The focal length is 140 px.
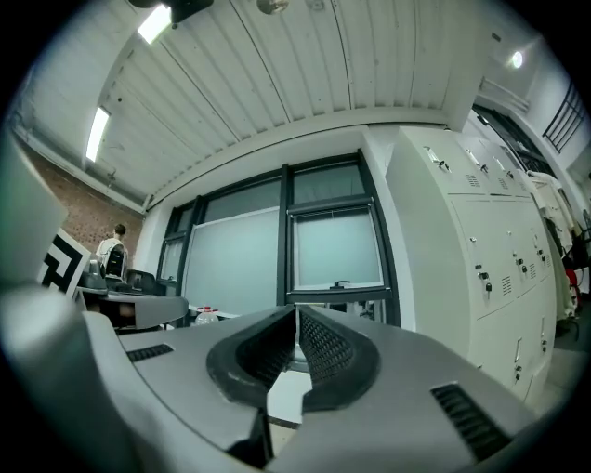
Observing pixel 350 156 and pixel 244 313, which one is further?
pixel 350 156

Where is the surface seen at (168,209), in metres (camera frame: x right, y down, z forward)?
(-2.679, -0.572, 2.346)

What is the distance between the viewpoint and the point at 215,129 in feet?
4.594

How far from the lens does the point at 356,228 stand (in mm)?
1236

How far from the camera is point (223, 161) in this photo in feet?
5.514

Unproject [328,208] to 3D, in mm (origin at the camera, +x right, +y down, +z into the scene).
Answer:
(313, -265, 1292)

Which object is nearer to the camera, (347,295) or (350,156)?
(347,295)

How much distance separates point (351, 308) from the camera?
3.415 ft

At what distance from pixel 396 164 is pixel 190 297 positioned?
101.98 inches

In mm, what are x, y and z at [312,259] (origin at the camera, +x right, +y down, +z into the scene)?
(159, 215, 1271)

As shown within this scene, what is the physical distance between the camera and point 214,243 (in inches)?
68.45

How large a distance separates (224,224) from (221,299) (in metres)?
0.973

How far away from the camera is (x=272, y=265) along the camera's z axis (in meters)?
1.364

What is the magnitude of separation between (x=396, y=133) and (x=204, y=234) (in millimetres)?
2713

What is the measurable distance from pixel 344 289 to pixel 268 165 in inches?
66.36

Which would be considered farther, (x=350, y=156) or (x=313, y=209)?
(x=350, y=156)

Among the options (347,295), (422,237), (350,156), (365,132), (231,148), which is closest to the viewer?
(422,237)

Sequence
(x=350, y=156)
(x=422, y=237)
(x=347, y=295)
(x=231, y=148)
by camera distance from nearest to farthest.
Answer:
(x=422, y=237) → (x=347, y=295) → (x=350, y=156) → (x=231, y=148)

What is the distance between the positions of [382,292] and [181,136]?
2.921m

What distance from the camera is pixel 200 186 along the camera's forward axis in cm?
198.2

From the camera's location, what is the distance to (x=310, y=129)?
1341mm

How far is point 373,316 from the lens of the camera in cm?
97.9

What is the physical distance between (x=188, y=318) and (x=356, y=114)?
343.4 centimetres
